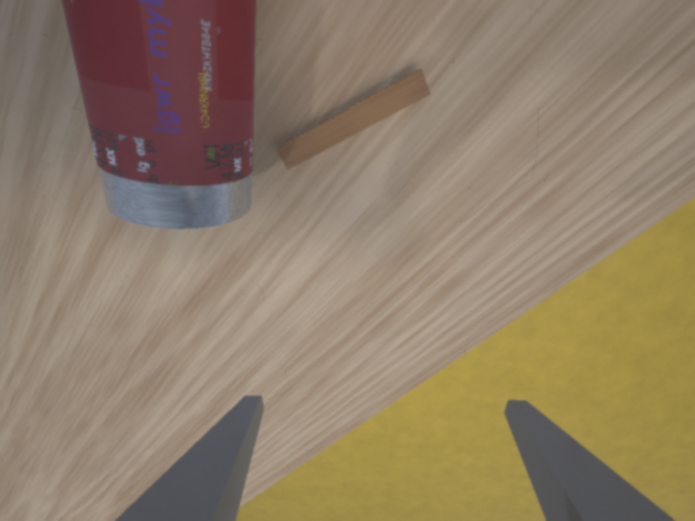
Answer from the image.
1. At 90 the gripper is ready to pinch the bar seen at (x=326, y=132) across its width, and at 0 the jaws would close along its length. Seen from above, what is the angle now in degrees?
26 deg
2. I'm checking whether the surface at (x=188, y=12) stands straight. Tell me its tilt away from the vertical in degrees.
52 deg
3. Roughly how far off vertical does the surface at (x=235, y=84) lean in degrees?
21 deg
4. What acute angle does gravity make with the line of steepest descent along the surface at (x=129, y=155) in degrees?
86 deg
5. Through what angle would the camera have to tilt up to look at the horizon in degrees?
60 deg
